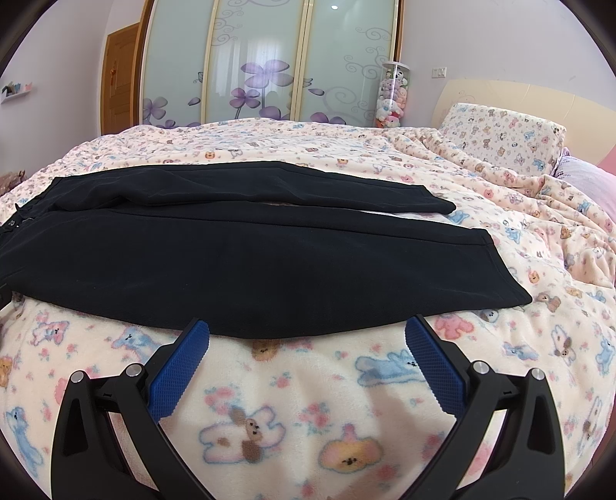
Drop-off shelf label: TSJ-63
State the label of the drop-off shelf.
TSJ-63
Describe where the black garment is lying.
The black garment is lying on the patterned bedding on the bed.
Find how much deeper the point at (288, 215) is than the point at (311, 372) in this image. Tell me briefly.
Roughly 136 mm.
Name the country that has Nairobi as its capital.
Nairobi is the capital of Kenya.
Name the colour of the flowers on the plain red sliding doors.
Purple, but the doors are pale green
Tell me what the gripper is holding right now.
Nothing
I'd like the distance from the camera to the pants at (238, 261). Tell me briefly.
Maybe 183 mm.
